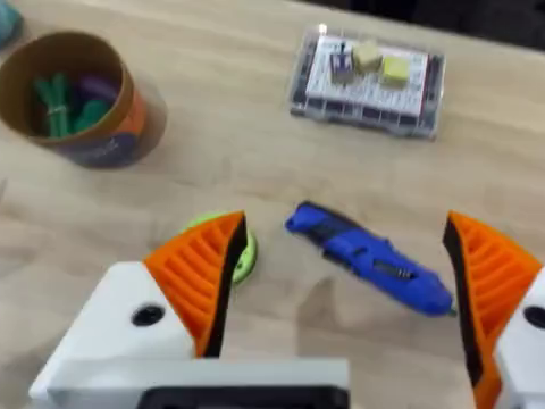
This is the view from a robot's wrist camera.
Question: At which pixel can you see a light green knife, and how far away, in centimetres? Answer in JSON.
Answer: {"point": null, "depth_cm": null}

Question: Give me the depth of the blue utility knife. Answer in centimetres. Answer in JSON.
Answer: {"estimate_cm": 45}

